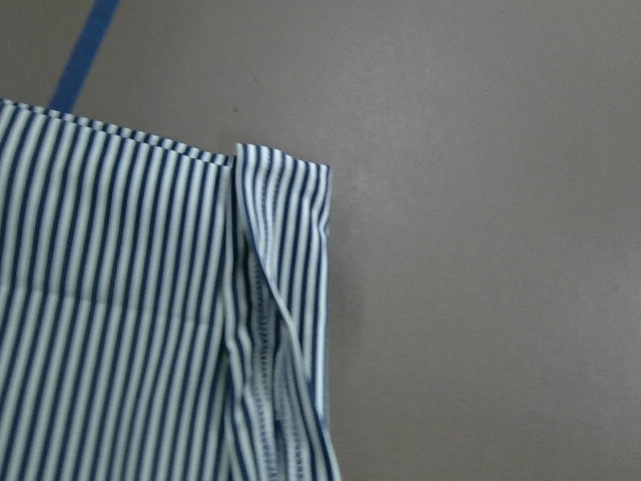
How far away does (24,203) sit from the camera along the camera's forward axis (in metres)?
0.190

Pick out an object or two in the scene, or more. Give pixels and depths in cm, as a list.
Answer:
- shirt (120, 302): 19.6 cm

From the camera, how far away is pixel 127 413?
0.190 metres

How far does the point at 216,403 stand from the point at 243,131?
0.429ft

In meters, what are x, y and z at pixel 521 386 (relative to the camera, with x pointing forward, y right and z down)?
(0.253, 0.109, 0.081)

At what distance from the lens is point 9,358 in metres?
0.181

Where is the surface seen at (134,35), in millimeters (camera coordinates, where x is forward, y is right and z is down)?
(229, -93, -101)

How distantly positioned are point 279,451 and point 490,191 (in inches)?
7.25

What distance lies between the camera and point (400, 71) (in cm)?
27.4

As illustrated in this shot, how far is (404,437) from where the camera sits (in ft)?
0.746

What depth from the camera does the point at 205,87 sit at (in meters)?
0.235

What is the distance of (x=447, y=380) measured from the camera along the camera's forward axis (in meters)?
0.241

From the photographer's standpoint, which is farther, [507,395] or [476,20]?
[476,20]

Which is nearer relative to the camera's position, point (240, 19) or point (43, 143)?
point (43, 143)

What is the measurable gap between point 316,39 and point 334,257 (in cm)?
12.4

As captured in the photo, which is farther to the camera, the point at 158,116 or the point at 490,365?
the point at 490,365

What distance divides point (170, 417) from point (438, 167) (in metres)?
0.189

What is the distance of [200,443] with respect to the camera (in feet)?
0.645
